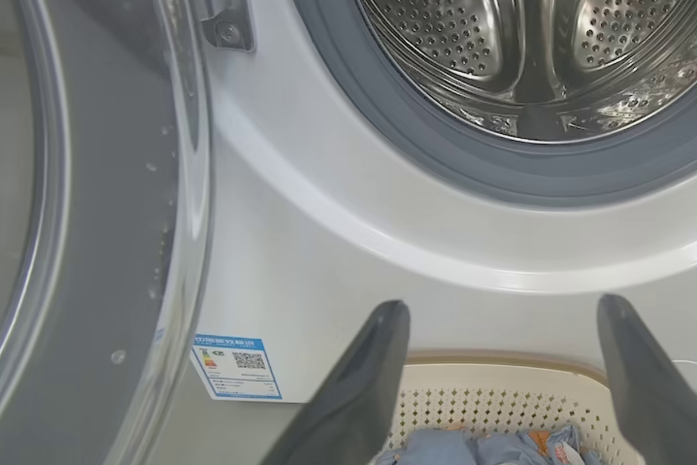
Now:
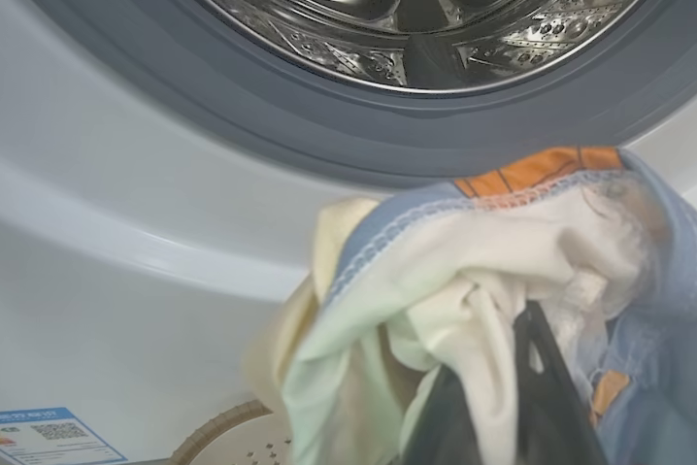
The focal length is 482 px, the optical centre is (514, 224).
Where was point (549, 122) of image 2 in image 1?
[620, 163]
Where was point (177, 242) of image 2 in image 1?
[367, 222]
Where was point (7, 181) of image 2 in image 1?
[289, 169]
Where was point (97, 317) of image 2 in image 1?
[308, 268]
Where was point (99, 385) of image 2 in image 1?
[289, 324]
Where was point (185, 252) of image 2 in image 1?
[371, 230]
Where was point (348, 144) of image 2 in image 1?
[483, 167]
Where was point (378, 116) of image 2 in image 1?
[502, 152]
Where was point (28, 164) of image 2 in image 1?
[302, 160]
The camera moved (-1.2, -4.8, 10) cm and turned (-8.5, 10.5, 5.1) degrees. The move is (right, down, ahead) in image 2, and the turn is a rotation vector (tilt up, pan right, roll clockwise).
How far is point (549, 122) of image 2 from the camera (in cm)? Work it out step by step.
In image 1: (620, 163)
Lens distortion: small
Corrected for the turn = (620, 163) rotated by (8.5, -10.5, -5.1) degrees = (523, 85)
Parallax in y = 85 − 122 = -37 px
Pixels from centre = 85 − 224 = -139 px
Depth = (focal length × move down − pixels from centre × move ahead) ÷ parallax = (482 × (-4.8) − (-139) × 10) ÷ (-37) = (-2313.6 − (-1390)) ÷ (-37) = -923.6 ÷ (-37) = 25.0 cm
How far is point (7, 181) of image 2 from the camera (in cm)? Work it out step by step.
In image 1: (289, 169)
Lens distortion: too large to triangulate
Depth ≈ 17.8 cm
